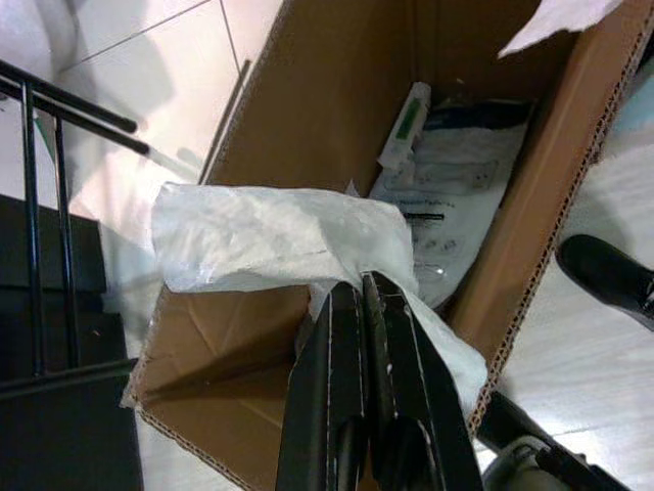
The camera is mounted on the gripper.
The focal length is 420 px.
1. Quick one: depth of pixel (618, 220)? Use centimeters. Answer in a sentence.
Measured from the camera, pixel (618, 220) is 57.3 cm away.
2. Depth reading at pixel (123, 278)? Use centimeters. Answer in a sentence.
Pixel (123, 278) is at a depth of 77.2 cm.
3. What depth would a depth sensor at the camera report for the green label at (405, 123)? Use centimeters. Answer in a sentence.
The depth at the green label at (405, 123) is 55.0 cm.
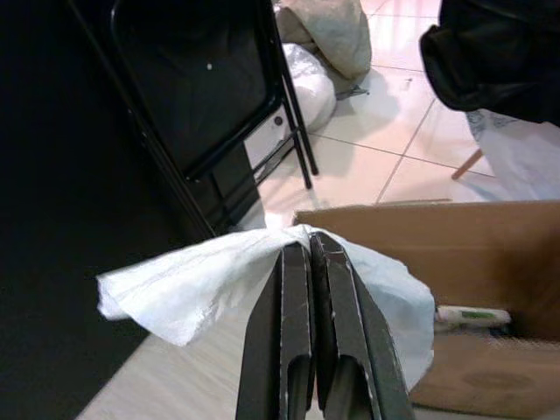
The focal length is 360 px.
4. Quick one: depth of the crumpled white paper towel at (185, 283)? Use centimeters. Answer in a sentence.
Measured from the camera, the crumpled white paper towel at (185, 283) is 10.2 cm away.
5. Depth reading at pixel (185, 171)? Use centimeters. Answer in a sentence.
Pixel (185, 171) is at a depth of 77.2 cm.
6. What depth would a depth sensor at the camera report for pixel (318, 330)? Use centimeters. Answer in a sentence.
The depth at pixel (318, 330) is 7.3 cm.
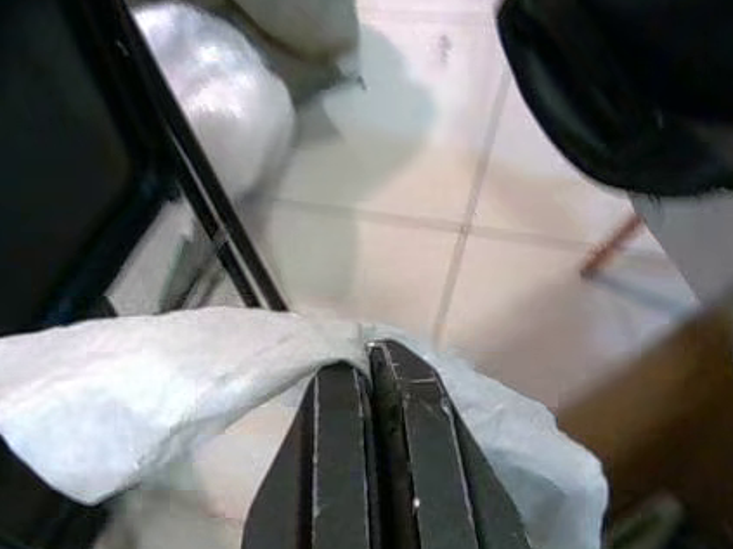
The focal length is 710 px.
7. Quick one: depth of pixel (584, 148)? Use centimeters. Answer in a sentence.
Measured from the camera, pixel (584, 148) is 60.5 cm away.
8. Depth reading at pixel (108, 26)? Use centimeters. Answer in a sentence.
Pixel (108, 26) is at a depth of 62.8 cm.
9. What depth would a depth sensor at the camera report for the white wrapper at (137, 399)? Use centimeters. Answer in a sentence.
The depth at the white wrapper at (137, 399) is 10.2 cm.
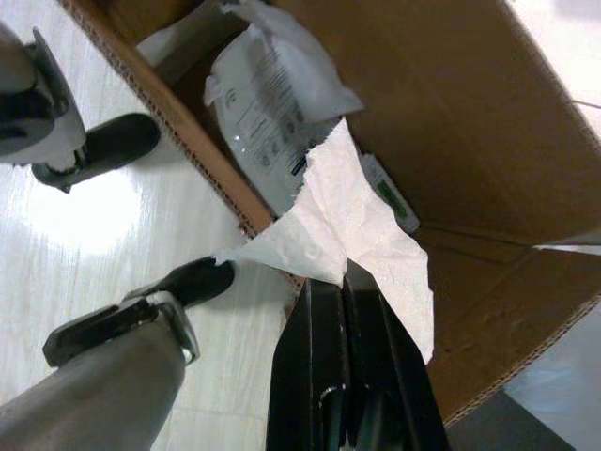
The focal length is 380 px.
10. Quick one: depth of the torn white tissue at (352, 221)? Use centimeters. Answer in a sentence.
Measured from the camera, the torn white tissue at (352, 221) is 12.5 cm away.
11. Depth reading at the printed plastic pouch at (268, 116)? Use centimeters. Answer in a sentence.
The printed plastic pouch at (268, 116) is at a depth of 45.1 cm.
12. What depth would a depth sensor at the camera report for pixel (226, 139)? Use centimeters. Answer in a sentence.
The depth at pixel (226, 139) is 42.4 cm.
